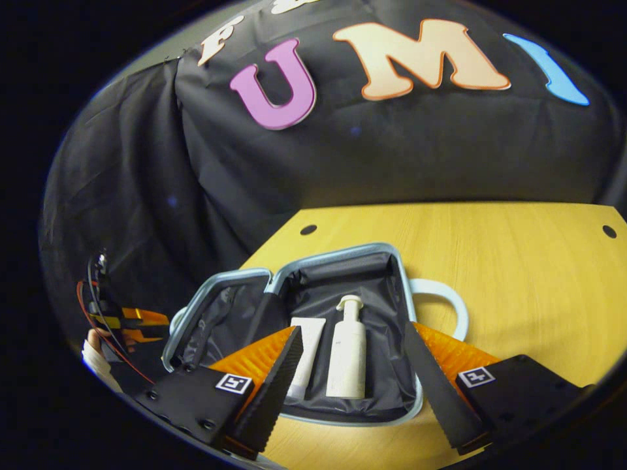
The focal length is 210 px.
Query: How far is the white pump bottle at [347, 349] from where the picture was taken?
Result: around 23.0 cm
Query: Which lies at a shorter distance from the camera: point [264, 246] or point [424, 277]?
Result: point [424, 277]
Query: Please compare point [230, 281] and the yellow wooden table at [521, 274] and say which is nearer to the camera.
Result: the yellow wooden table at [521, 274]
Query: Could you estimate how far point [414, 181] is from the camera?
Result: around 49.0 cm
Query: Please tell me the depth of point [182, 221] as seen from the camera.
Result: around 80.3 cm
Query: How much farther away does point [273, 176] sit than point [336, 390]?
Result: around 49.2 cm
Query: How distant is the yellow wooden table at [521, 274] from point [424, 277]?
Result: around 19.2 cm
